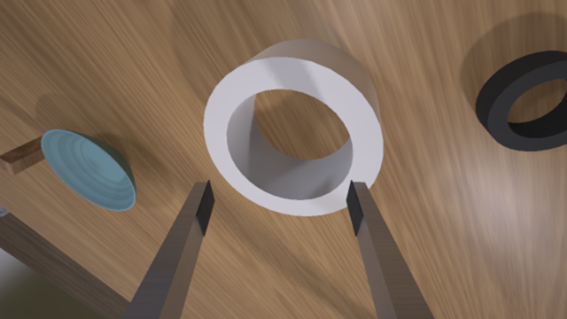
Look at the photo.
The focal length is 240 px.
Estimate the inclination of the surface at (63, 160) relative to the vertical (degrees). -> 44 deg.
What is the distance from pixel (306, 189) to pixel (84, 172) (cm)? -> 26.6 cm.
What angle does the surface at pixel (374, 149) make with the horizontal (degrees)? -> 0 deg.
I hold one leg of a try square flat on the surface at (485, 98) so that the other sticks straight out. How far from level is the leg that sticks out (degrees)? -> 0 deg.
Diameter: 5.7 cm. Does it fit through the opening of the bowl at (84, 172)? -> Yes.
